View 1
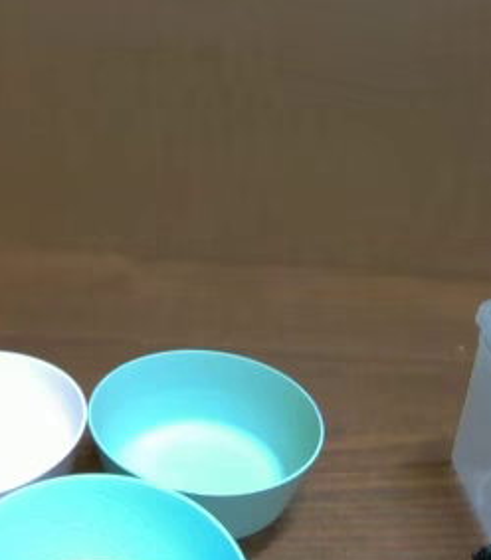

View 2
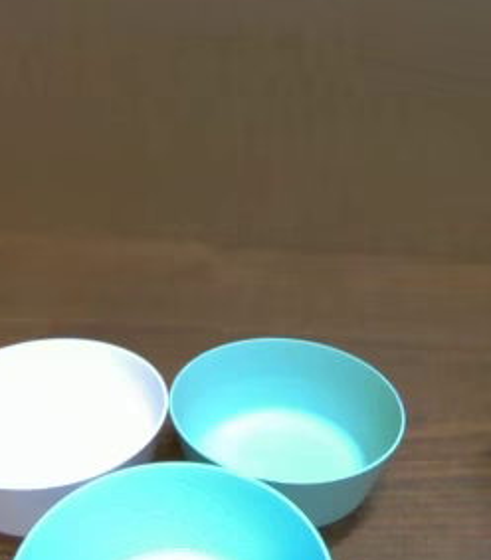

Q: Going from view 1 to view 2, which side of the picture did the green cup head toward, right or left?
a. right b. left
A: a. right
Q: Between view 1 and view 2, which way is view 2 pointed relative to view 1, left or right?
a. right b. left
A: b. left
